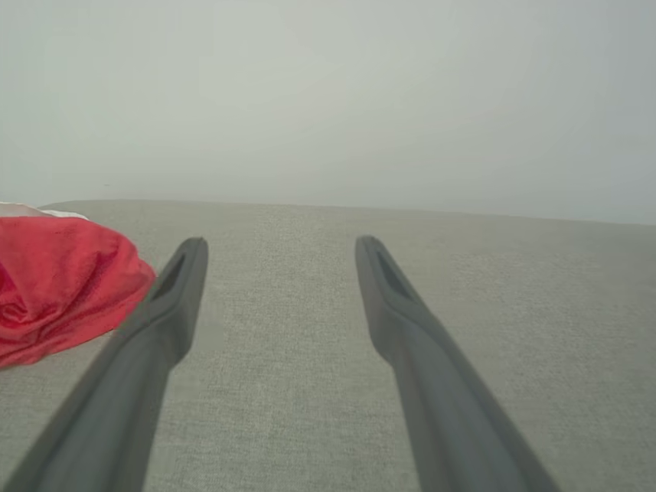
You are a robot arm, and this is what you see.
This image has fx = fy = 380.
depth order the point at (548, 265) vs the point at (622, 434) - farther ... The point at (548, 265).
range the point at (442, 444) to the point at (115, 13) ... 69.9 centimetres.
the point at (442, 444) camera distance ... 5.9 centimetres.
